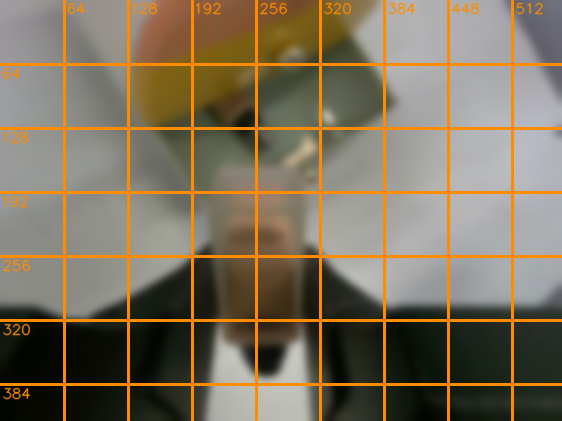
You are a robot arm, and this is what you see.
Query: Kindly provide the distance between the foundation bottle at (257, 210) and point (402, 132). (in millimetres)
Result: 394 mm
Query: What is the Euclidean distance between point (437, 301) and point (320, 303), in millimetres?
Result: 394 mm
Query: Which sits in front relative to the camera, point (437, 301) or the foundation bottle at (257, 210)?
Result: The foundation bottle at (257, 210)
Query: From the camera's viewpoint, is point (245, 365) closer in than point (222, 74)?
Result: No
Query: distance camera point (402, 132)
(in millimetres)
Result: 447 mm
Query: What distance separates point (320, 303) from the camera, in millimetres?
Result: 84 mm
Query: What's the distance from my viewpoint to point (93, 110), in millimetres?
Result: 341 mm
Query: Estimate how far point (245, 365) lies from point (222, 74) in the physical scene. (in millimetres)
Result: 269 mm
